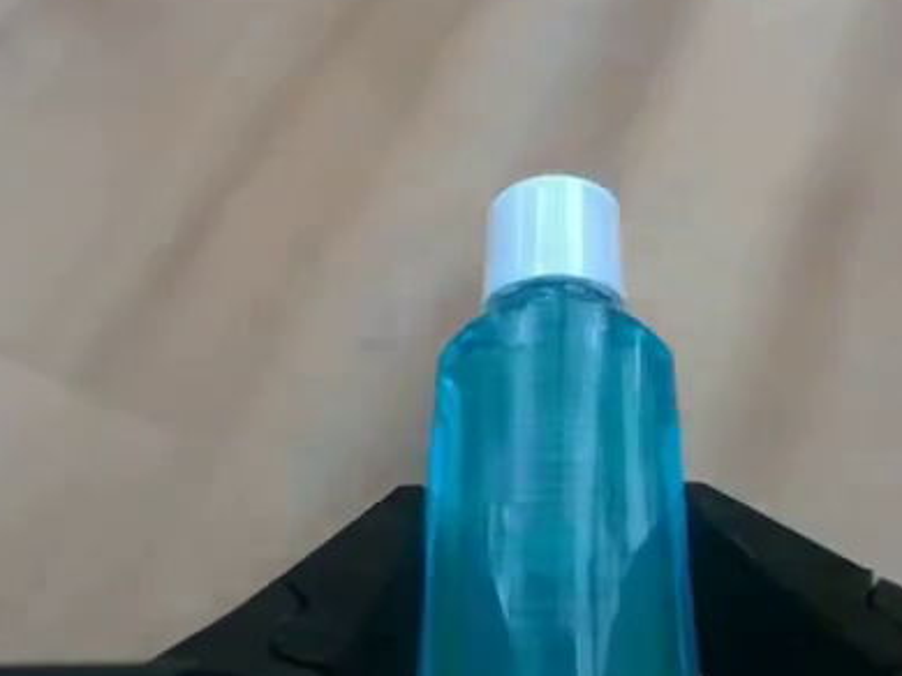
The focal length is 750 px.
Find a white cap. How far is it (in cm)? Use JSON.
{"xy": [551, 216], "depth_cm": 11.3}
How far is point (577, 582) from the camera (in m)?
0.09
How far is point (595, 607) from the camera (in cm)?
8.5
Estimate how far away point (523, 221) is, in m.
0.11
